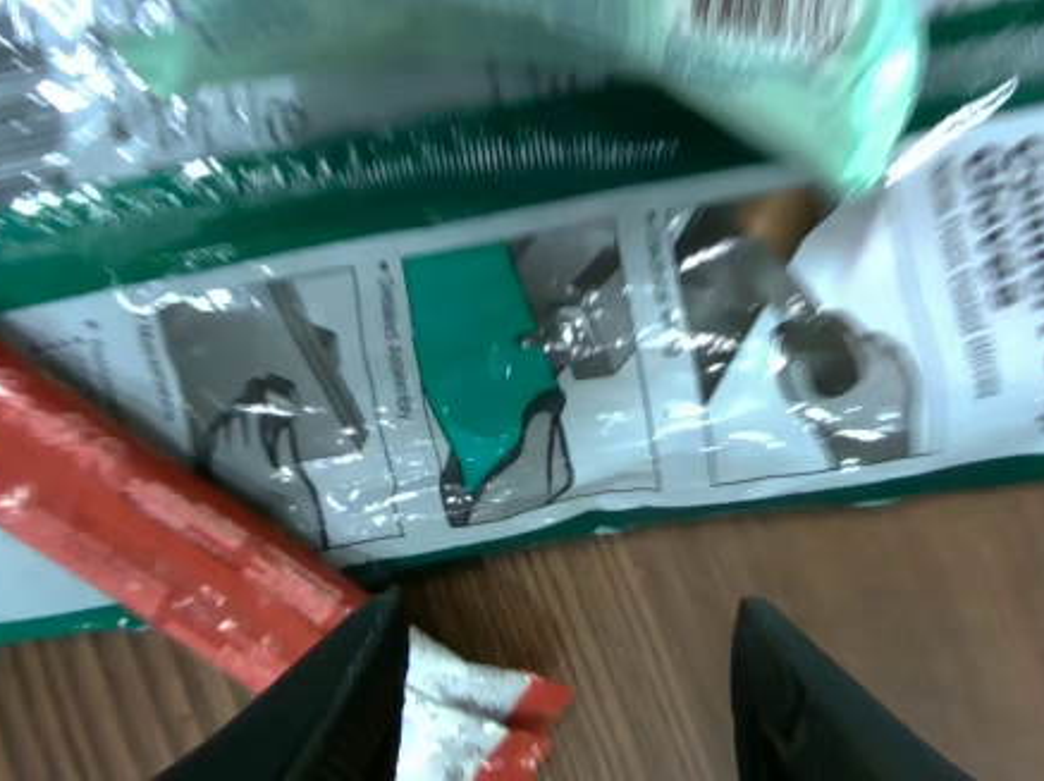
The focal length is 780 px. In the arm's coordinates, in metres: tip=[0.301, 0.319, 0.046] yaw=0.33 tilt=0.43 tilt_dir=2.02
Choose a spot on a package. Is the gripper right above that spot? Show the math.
Package: at (149, 256)
Spot straight below the gripper: (581, 539)
Gap right in the picture ~ -0.082 m
Gap up in the picture ~ 0.051 m
Picture right, in the arm's axes = (cos(yaw), sin(yaw)) = (cos(0.33), sin(0.33)) = (0.946, 0.324)
Picture up, in the arm's axes = (-sin(yaw), cos(yaw)) = (-0.324, 0.946)
Move = gap right * picture right + gap up * picture up = -0.082 * (0.946, 0.324) + 0.051 * (-0.324, 0.946) = (-0.094, 0.022) m
Target = tip + move = (0.301, 0.319) + (-0.094, 0.022) = (0.207, 0.341) m
Distance to move = sqrt((-0.094)**2 + 0.022**2) = 0.097 m
Lined up (within 0.02 m)? 0.097 >= 0.02, so no
